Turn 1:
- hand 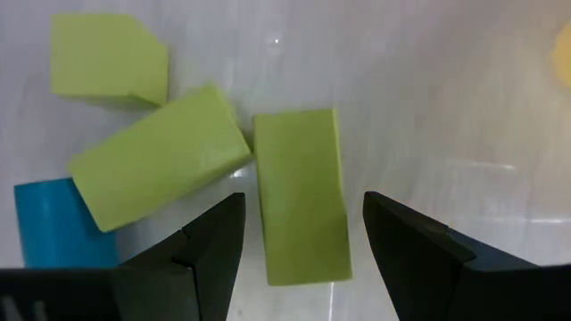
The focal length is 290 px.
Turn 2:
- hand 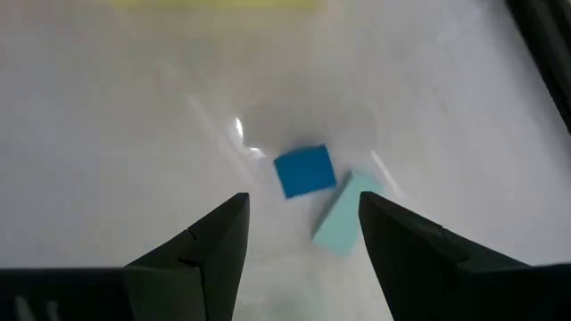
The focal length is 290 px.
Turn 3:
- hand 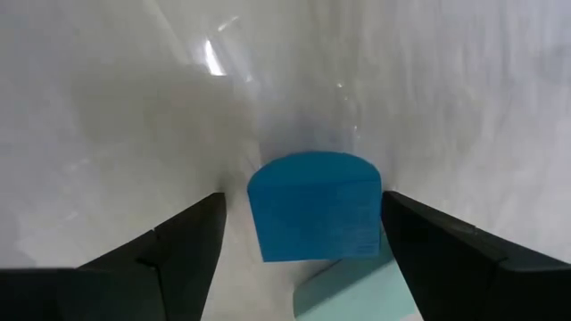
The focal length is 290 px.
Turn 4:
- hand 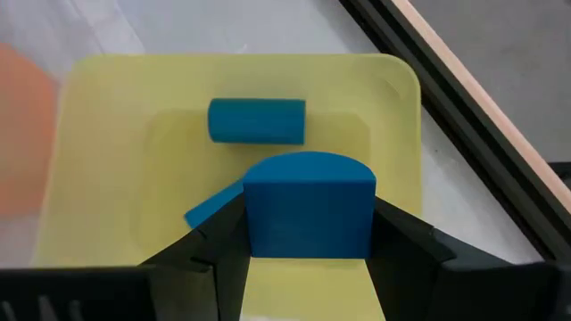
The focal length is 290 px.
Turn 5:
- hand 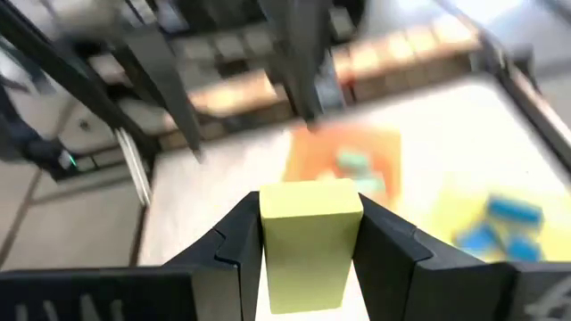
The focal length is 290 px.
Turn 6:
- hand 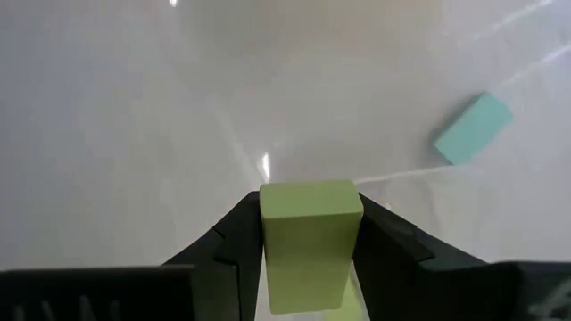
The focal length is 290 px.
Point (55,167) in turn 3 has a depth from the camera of 10.7 centimeters.
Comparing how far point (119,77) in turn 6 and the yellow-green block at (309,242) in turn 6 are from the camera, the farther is point (119,77) in turn 6.
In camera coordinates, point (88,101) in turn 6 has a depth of 29.4 centimeters.
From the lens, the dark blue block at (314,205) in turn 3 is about 9.3 centimeters away.
